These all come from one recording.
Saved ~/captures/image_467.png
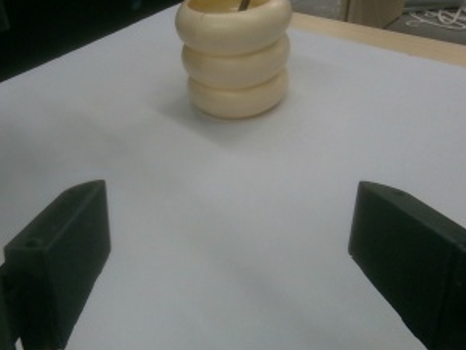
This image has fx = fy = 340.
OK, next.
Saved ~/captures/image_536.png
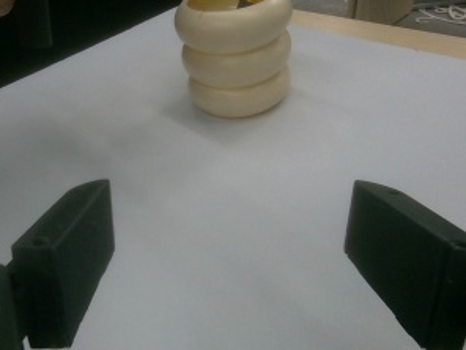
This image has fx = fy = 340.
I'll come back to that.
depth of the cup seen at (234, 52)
285mm
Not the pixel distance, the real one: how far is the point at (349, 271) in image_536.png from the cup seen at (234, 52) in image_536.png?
188mm
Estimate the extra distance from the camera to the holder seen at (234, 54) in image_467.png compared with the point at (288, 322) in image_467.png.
94mm
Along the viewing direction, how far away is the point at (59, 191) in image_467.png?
281mm
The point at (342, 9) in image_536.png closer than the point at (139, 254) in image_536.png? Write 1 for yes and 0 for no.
0
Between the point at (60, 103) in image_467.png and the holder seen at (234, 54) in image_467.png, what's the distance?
228mm
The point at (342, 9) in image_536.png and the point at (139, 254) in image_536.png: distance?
2289mm
